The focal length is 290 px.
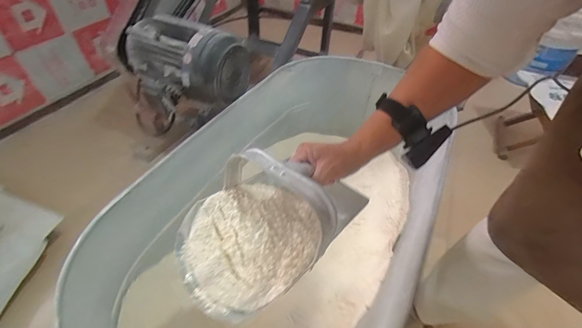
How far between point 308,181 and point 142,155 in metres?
1.100

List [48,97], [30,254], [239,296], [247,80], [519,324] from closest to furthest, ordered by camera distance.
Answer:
[239,296]
[519,324]
[30,254]
[247,80]
[48,97]

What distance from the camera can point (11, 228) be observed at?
2.624ft

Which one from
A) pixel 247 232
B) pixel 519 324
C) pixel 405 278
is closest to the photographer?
pixel 247 232

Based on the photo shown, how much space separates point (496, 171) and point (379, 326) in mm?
1076

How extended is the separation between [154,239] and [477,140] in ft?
4.994

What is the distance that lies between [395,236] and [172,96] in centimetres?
87.3

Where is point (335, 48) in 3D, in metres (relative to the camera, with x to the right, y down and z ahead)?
(0.233, -0.614, 1.578)

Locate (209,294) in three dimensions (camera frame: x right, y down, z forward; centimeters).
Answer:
(-10.0, 16.0, 34.9)

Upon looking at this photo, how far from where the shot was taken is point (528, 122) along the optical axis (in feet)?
4.600

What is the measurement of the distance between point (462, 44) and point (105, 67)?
1.873m

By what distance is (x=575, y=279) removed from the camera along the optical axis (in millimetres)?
421

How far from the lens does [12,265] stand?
787mm

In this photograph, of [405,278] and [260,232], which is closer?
[260,232]

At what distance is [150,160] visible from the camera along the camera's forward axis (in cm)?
118.5

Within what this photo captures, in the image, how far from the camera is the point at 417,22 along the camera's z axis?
1.005 m

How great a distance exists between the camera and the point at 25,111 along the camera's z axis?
135.5 centimetres

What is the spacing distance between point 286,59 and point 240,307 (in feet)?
3.331

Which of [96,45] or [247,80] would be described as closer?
[247,80]

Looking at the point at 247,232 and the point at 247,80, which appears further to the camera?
the point at 247,80

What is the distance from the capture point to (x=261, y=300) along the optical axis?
0.322 metres

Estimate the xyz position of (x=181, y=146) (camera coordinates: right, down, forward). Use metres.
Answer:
(-0.274, -0.043, 0.717)

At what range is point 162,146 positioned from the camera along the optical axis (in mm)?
1274
